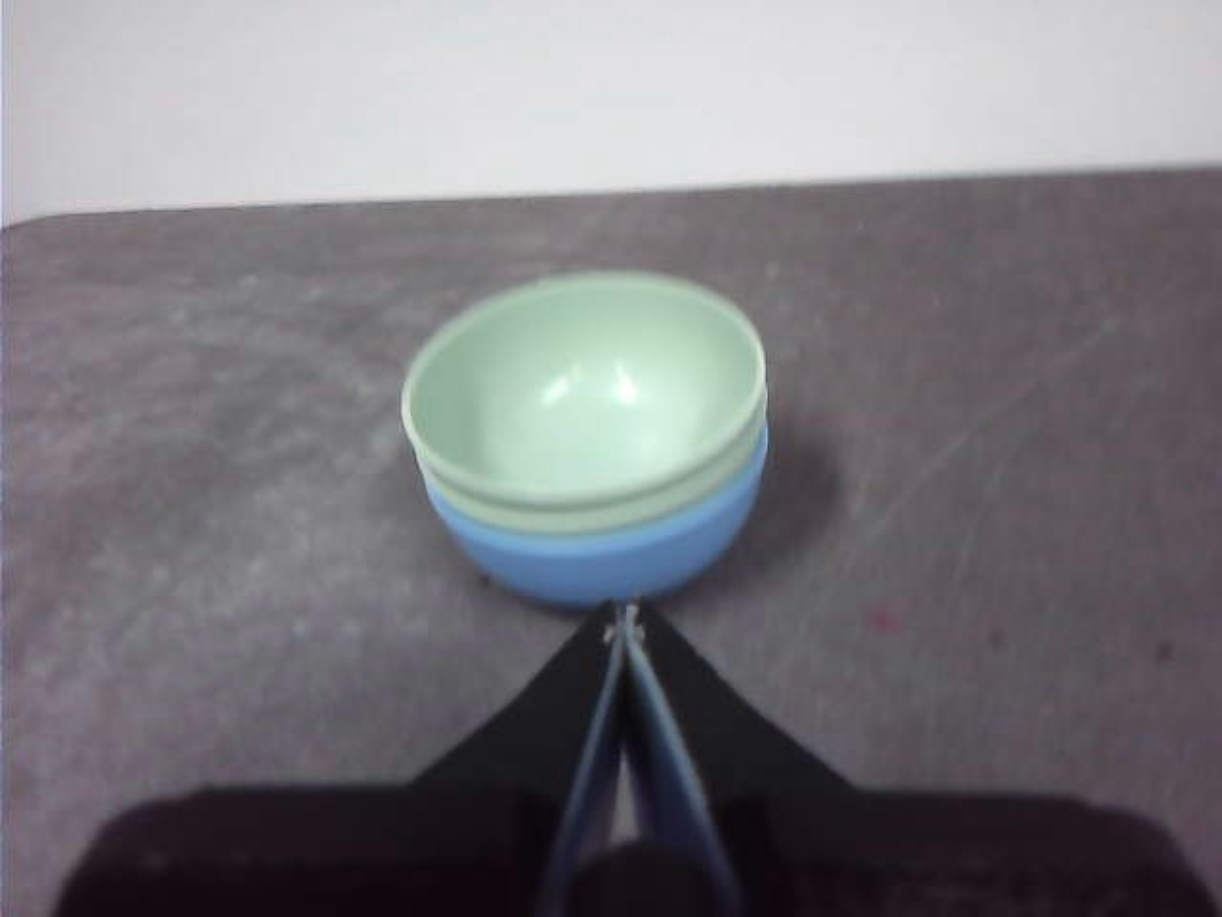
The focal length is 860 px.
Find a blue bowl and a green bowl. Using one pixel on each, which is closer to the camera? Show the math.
Blue bowl: at (646, 558), depth ≈ 29.4 cm
Green bowl: at (579, 392), depth ≈ 38.9 cm
Comparison: 29.4 < 38.9
Closer: blue bowl
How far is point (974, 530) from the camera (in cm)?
35.0
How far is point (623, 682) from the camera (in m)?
0.11
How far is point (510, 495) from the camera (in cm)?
27.5
